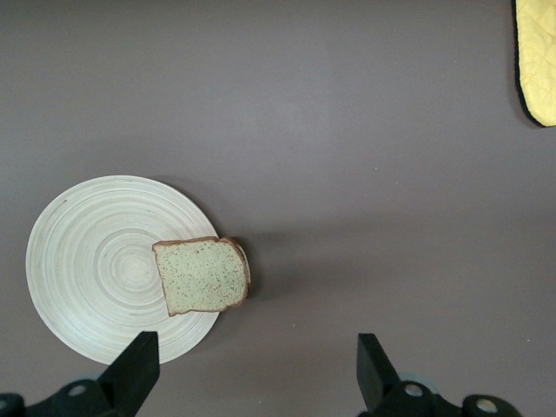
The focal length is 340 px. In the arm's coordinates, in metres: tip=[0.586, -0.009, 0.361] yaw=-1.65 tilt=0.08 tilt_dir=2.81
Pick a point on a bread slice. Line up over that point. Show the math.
Bread slice: pixel (203, 271)
Where the gripper would land: (278, 214)
Offset right in the image ~ -0.108 m
Offset up in the image ~ -0.073 m
Image right, in the arm's axes = (cos(yaw), sin(yaw)) = (cos(-1.65), sin(-1.65)) = (-0.079, -0.997)
Image up, in the arm's axes = (-sin(yaw), cos(yaw)) = (0.997, -0.079)
Move = offset right * image right + offset up * image up = -0.108 * (-0.079, -0.997) + (-0.073) * (0.997, -0.079) = (-0.064, 0.113) m
Target = tip + move = (0.586, -0.009) + (-0.064, 0.113) = (0.522, 0.104) m
Distance to move = sqrt((-0.064)**2 + 0.113**2) = 0.130 m
Lined up already (within 0.02 m)? 0.130 >= 0.02, so no
